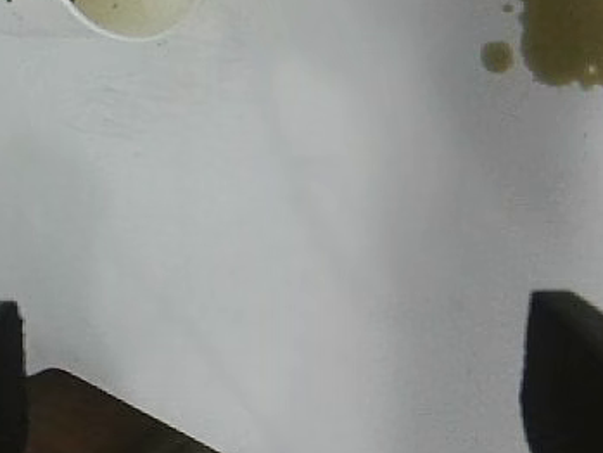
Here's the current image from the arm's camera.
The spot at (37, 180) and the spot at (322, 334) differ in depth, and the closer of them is the spot at (322, 334).
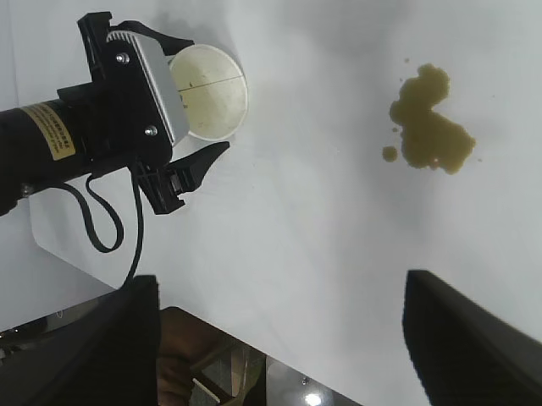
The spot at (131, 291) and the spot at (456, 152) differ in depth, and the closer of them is the spot at (131, 291).
